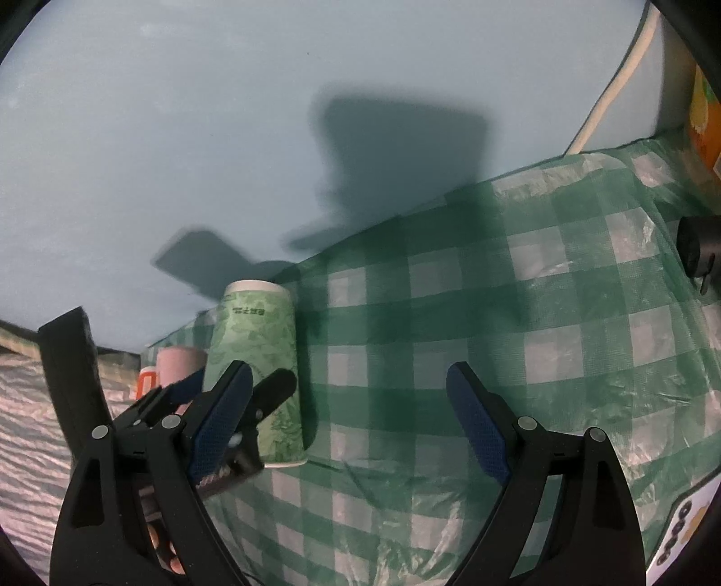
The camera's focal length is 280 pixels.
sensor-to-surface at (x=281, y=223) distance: 19.6 cm
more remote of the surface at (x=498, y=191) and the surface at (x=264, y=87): The surface at (x=498, y=191)
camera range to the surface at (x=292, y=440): 17.1 cm
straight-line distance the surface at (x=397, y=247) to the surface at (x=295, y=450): 16.1 cm
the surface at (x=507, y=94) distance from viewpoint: 9.9 cm
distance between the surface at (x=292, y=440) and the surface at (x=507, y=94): 24.8 cm
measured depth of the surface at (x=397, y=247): 19.4 cm
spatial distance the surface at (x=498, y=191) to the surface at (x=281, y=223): 15.4 cm
